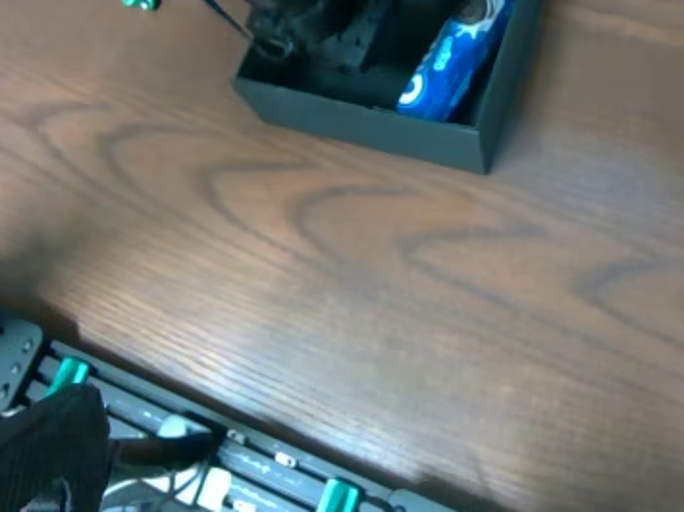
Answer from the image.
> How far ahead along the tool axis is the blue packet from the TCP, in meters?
Approx. 0.423 metres.
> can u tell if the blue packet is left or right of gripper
Right.
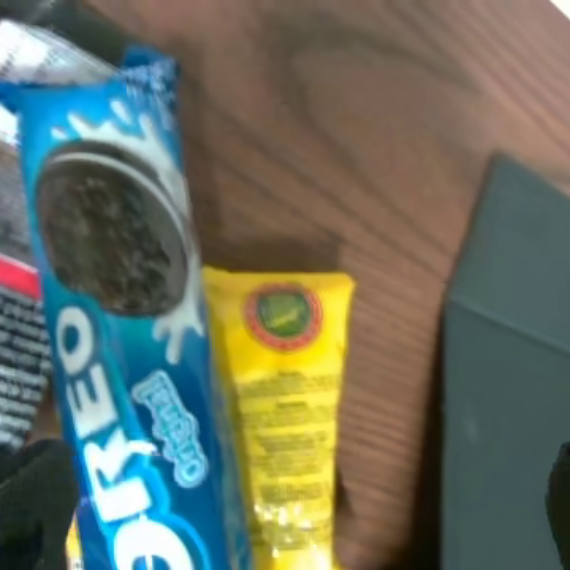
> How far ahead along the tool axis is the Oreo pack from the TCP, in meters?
Approx. 0.050 metres.
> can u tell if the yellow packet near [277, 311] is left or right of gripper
Left.
